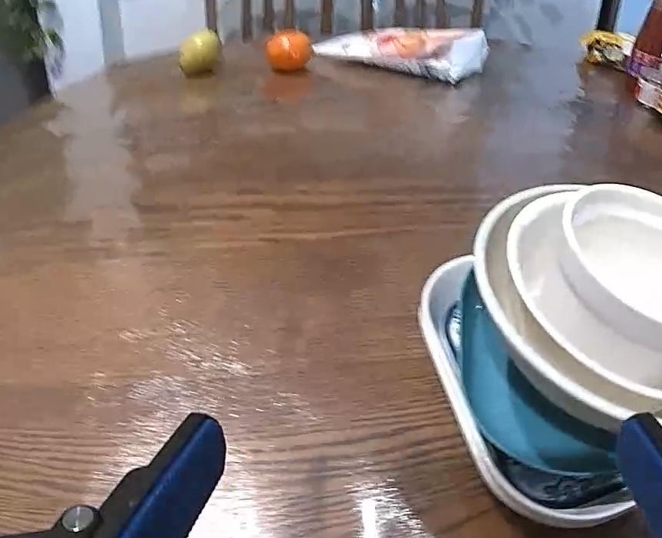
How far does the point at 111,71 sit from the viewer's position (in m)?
0.67

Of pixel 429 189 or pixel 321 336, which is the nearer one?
pixel 321 336

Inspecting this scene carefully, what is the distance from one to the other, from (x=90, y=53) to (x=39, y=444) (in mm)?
1479

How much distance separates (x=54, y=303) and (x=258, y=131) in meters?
0.25

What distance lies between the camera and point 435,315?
0.707 ft

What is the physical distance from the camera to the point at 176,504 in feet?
0.28

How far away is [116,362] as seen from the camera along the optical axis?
22.4 cm

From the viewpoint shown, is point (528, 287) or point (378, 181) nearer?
point (528, 287)

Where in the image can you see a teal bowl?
[500, 387]

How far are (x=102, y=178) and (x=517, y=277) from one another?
35.8cm

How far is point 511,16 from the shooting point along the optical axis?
1.42 metres

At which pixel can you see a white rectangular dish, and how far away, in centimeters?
(448,335), 21.5 centimeters

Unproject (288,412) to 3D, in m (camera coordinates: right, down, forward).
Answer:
(-0.020, 0.062, 0.200)

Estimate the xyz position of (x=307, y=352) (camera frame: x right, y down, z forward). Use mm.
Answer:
(-12, 40, 226)

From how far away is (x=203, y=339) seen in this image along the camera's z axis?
0.23 meters

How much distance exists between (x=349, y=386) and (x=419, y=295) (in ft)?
0.23

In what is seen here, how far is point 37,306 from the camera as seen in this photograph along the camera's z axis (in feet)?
0.84

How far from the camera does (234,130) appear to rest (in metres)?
0.43

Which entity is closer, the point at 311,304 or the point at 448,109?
the point at 311,304

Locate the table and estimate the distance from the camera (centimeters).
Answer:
(193, 259), 28.5 centimeters

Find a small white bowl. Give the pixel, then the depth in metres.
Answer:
(647, 274), 0.162 metres
